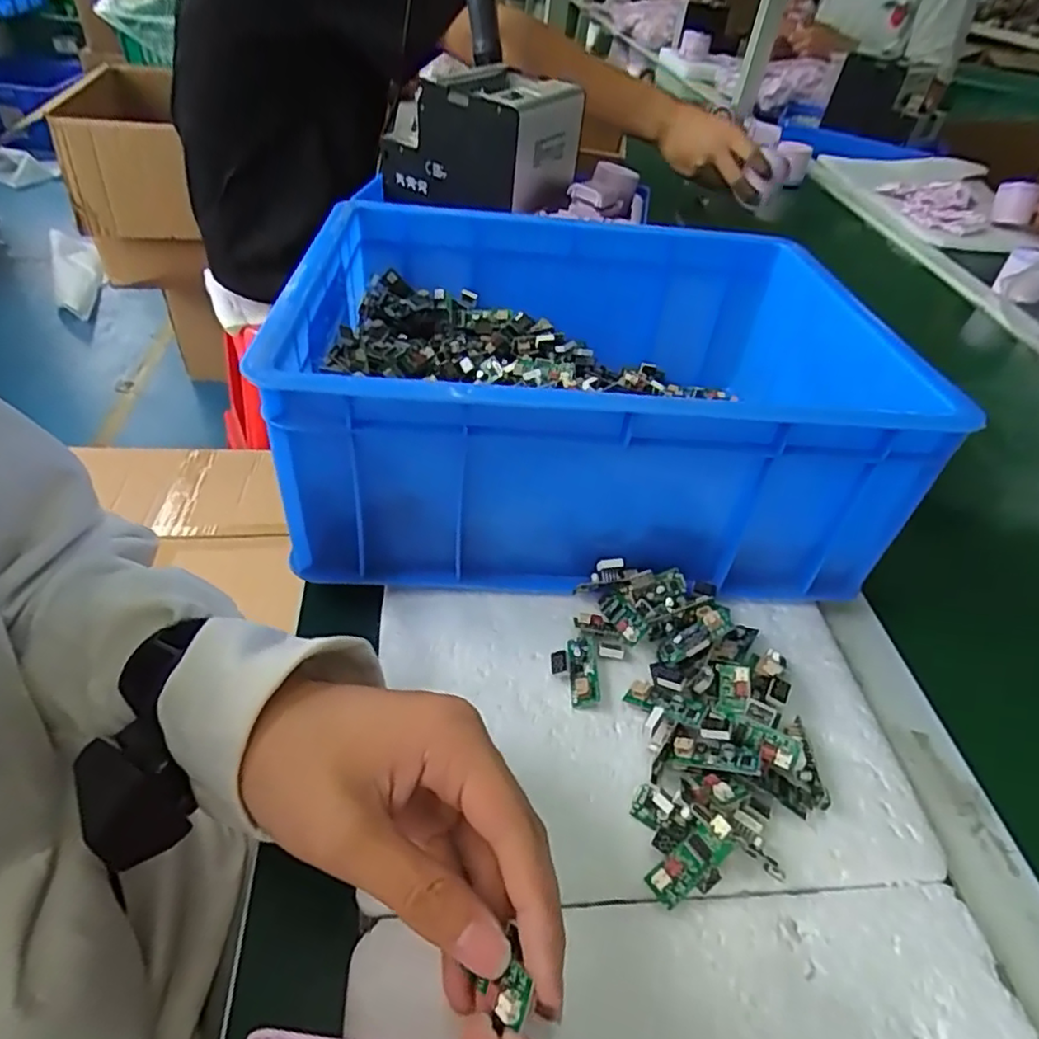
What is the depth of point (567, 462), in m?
0.342
